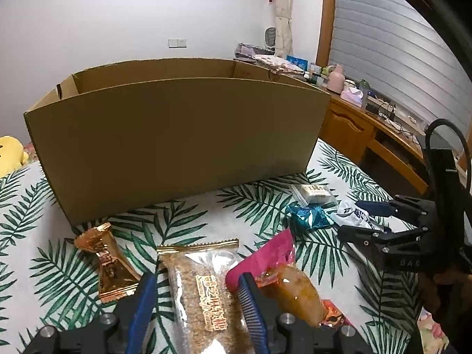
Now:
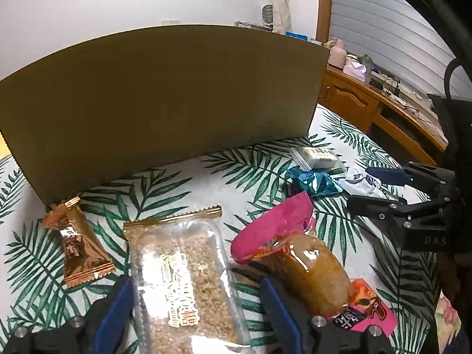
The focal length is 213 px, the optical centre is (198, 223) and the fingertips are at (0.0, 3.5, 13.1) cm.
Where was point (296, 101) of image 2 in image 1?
[298, 143]
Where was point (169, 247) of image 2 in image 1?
[202, 270]
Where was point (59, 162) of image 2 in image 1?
[92, 190]
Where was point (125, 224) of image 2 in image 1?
[160, 249]
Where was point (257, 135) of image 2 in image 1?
[263, 172]
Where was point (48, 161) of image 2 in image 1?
[81, 188]
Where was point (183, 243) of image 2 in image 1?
[212, 267]
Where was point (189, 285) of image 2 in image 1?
[219, 300]
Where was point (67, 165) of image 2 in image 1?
[98, 193]
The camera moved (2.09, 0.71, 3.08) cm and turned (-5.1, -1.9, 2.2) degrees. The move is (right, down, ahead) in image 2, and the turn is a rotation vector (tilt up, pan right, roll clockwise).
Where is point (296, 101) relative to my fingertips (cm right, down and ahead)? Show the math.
In image 1: (298, 143)
Lens distortion: too large to triangulate
Depth ≈ 18.0 cm
Right of the camera ≈ 10.4 cm
Down from the camera ≈ -12.9 cm
From the fingertips = (right, down, depth) − fingertips = (10.4, -12.9, 18.0) − (0.0, 3.5, 13.1) = (10.4, -16.4, 4.9) cm
Between the fingers? no
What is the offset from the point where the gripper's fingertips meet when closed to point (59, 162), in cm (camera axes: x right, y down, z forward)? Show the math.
In image 1: (92, 190)
Lens distortion: too large to triangulate
Depth ≈ 13.8 cm
Right of the camera ≈ -11.0 cm
Down from the camera ≈ -4.8 cm
From the fingertips = (right, down, depth) − fingertips = (-11.0, -4.8, 13.8) − (0.0, 3.5, 13.1) = (-11.0, -8.3, 0.7) cm
Between the fingers? no
